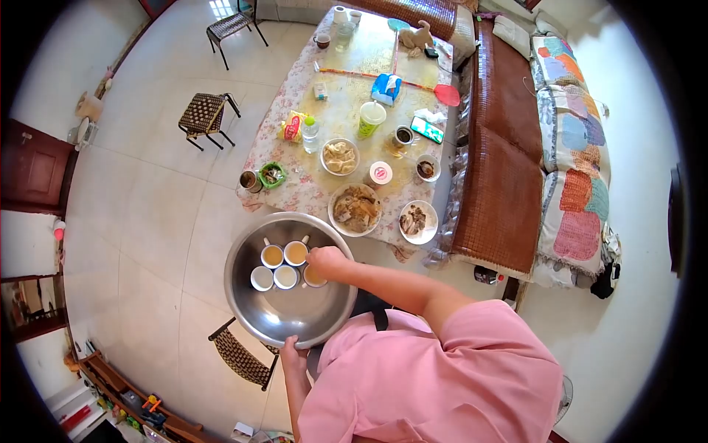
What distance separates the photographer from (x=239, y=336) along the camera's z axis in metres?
2.226

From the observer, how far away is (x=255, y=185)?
799mm

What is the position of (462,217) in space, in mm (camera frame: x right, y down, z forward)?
(663, -14, 1098)

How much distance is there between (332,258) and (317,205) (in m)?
0.410

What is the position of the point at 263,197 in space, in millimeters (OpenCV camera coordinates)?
(-304, -90, 873)

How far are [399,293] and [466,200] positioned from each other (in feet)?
3.067

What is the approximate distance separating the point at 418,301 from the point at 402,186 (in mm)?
625

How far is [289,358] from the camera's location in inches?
18.69

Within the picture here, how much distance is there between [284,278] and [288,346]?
215 millimetres

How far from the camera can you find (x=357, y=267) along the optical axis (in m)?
0.466

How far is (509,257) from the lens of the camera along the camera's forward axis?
3.399 feet

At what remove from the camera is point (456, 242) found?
1082 millimetres

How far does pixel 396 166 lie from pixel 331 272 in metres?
0.601

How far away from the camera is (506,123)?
1.104 meters

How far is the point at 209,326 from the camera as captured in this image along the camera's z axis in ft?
3.976

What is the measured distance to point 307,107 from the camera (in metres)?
0.901

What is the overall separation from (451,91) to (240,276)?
4.168 ft

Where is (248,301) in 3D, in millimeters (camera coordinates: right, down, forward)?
(-263, 233, 587)
